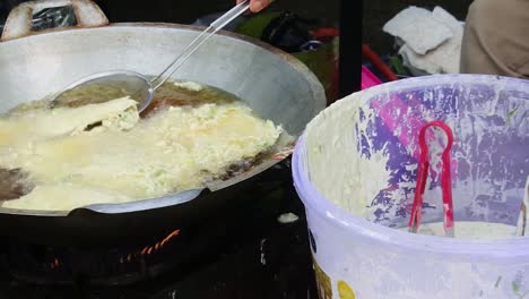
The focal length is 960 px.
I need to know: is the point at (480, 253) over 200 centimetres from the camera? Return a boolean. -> false
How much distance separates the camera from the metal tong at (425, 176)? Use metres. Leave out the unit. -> 1.424
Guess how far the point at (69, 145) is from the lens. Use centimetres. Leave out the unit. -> 168.5
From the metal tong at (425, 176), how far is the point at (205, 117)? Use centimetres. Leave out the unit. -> 50.0
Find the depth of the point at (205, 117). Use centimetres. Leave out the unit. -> 176.7
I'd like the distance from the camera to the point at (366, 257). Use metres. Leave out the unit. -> 1.178
